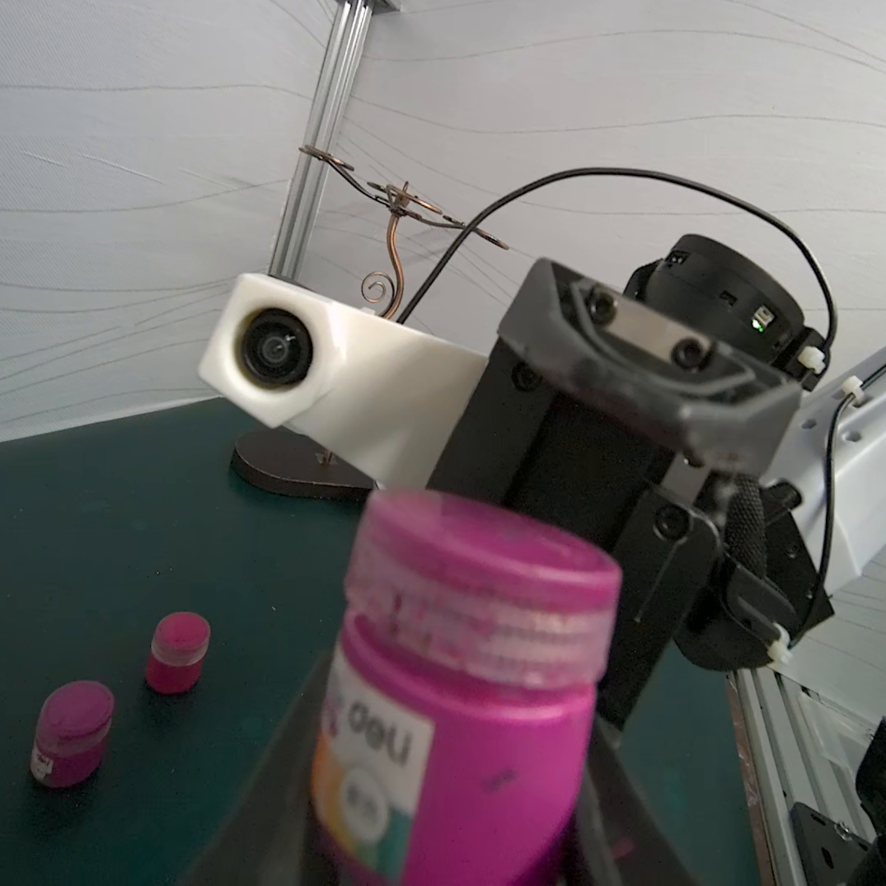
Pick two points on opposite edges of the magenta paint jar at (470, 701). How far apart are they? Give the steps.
True span ≈ 3.3 cm
Opposite edges: (330, 676), (592, 724)
Span in pixels = sqrt((592 - 330)^2 + (724 - 676)^2) = 266 px
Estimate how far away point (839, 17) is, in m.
0.57
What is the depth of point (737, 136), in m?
0.61
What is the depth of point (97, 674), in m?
0.35
